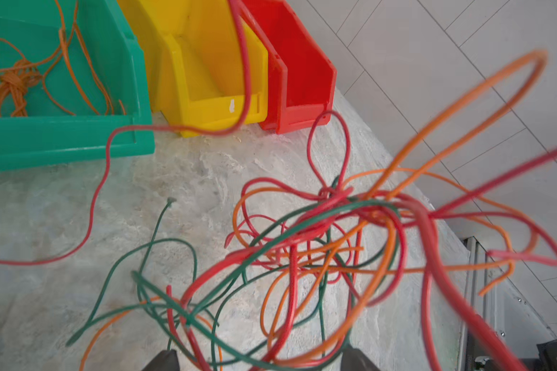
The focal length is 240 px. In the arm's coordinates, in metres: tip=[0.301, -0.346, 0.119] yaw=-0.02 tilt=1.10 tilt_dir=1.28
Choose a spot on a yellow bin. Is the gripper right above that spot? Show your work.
Yellow bin: pixel (182, 27)
Going straight down, the gripper lands at: (195, 369)
Offset right in the image: about -0.076 m
Offset up in the image: about 0.361 m
Image right, in the arm's axes = (cos(yaw), sin(yaw)) = (cos(-0.02), sin(-0.02)) = (1.000, -0.020)
Image up, in the arm's axes = (-sin(yaw), cos(yaw)) = (0.020, 1.000)
Move = offset right * image right + offset up * image up = -0.076 * (1.000, -0.020) + 0.361 * (0.020, 1.000) = (-0.069, 0.363) m
New position = tip + move = (0.301, -0.346) + (-0.069, 0.363) = (0.232, 0.017) m
Distance to move = sqrt((-0.069)^2 + 0.363^2) = 0.369 m
Lined up (within 0.02 m)? 0.369 >= 0.02, so no
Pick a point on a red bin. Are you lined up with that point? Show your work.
Red bin: pixel (301, 69)
Going straight down, the gripper lands at: (195, 369)
Offset right in the image: about 0.093 m
Offset up in the image: about 0.366 m
Image right, in the arm's axes = (cos(yaw), sin(yaw)) = (cos(-0.02), sin(-0.02)) = (1.000, -0.020)
Image up, in the arm's axes = (-sin(yaw), cos(yaw)) = (0.020, 1.000)
Move = offset right * image right + offset up * image up = 0.093 * (1.000, -0.020) + 0.366 * (0.020, 1.000) = (0.100, 0.364) m
New position = tip + move = (0.301, -0.346) + (0.100, 0.364) = (0.401, 0.018) m
Distance to move = sqrt(0.100^2 + 0.364^2) = 0.377 m
Lined up (within 0.02 m)? 0.377 >= 0.02, so no
